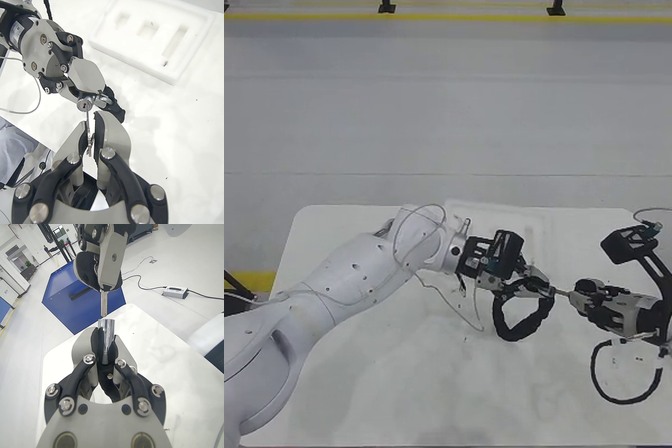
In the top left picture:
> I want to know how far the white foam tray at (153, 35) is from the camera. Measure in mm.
414 mm.
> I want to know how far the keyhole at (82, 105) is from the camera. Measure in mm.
162 mm.
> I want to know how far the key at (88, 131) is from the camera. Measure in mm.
115 mm.
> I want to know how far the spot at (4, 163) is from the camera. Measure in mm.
612 mm.
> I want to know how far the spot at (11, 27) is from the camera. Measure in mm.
171 mm.
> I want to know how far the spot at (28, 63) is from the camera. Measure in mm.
183 mm.
